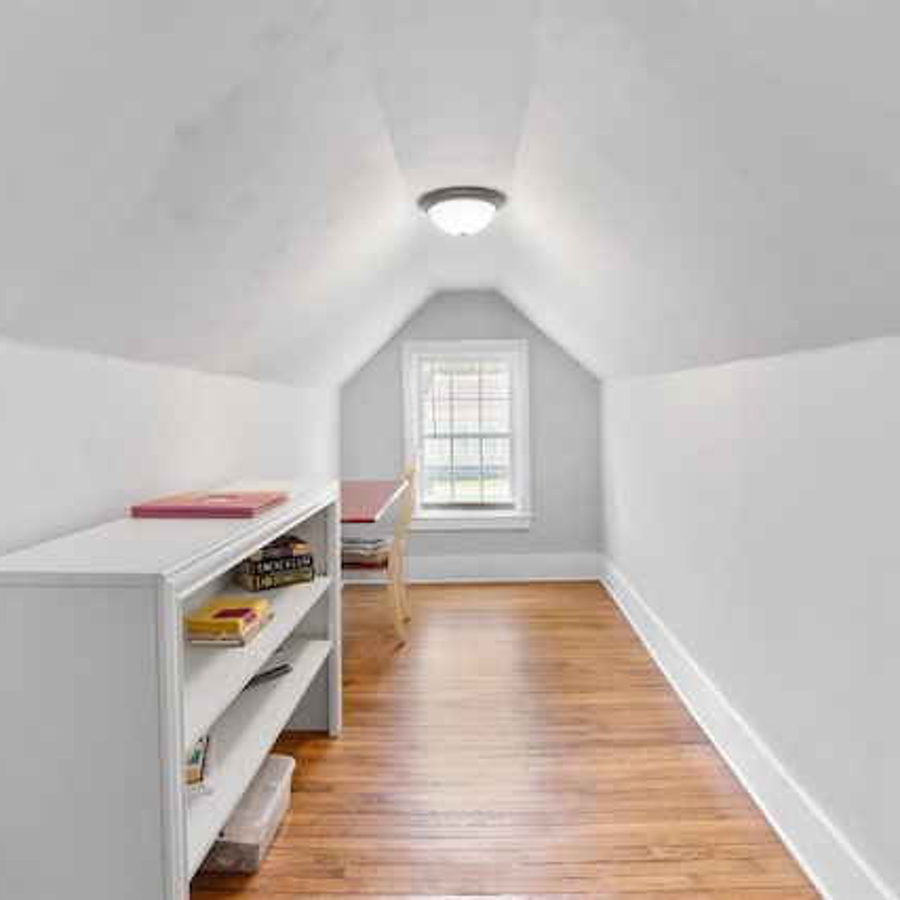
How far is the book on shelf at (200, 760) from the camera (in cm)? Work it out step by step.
Edges: (202, 736), (200, 793)
Actual span ≈ 14.8 cm
Span in the image = √((202 − 200)² + (793 − 736)²) = 57 px
Focal length ≈ 750 px
Depth = focal length × actual span / span in the image = 750 × 14.8 / 57 = 194.7 cm
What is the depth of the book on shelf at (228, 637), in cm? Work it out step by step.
Edges: (188, 640), (270, 622)
Actual span ≈ 24.1 cm
Span in the image = √((270 − 188)² + (640 − 622)²) = 84 px
Depth = focal length × actual span / span in the image = 750 × 24.1 / 84 = 215.2 cm
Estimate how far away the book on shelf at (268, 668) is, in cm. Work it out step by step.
Edges: (285, 648), (247, 688)
Actual span ≈ 20.0 cm
Span in the image = √((285 − 247)² + (688 − 648)²) = 55 px
Depth = focal length × actual span / span in the image = 750 × 20.0 / 55 = 272.7 cm
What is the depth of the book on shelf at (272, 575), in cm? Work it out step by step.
Edges: (235, 576), (316, 572)
Actual span ≈ 30.3 cm
Span in the image = √((316 − 235)² + (576 − 572)²) = 81 px
Depth = focal length × actual span / span in the image = 750 × 30.3 / 81 = 280.6 cm
